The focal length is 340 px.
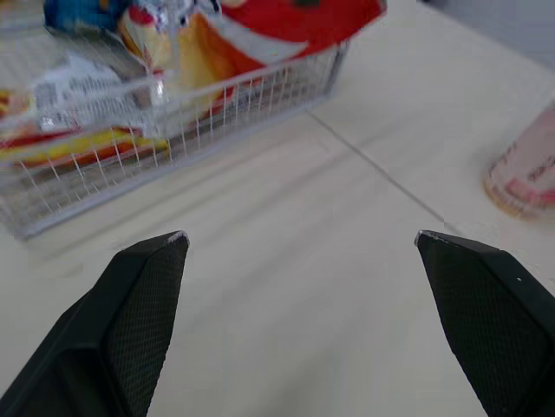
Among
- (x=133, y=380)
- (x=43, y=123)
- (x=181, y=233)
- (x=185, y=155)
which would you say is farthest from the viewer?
(x=185, y=155)

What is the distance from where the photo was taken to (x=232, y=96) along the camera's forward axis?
0.867ft

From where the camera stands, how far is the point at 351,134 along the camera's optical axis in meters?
0.339

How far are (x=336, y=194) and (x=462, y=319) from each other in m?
0.213

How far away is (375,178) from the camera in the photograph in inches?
12.17

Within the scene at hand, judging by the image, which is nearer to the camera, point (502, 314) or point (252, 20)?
point (502, 314)

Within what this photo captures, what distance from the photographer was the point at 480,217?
0.305m

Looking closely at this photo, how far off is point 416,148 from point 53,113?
313 mm

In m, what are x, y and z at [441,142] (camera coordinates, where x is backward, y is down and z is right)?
(-0.358, -0.070, 0.172)

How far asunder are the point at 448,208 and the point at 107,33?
0.370 m

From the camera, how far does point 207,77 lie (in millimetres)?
247

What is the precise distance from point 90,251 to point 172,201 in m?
0.066

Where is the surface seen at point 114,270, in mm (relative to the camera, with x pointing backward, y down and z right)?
(-69, 13, -33)

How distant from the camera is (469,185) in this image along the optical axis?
327mm

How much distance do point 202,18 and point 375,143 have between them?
195mm

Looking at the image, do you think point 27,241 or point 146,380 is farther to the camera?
point 27,241

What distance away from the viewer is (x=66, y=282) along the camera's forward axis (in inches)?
8.46

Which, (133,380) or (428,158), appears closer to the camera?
(133,380)

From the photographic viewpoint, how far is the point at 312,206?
27.8 cm

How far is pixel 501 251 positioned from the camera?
0.076 metres

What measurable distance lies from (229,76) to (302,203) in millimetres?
114

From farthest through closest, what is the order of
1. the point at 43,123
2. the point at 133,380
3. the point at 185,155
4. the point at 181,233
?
1. the point at 185,155
2. the point at 43,123
3. the point at 181,233
4. the point at 133,380

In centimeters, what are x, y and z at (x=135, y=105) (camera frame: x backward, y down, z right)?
(-23.8, -7.2, -10.1)
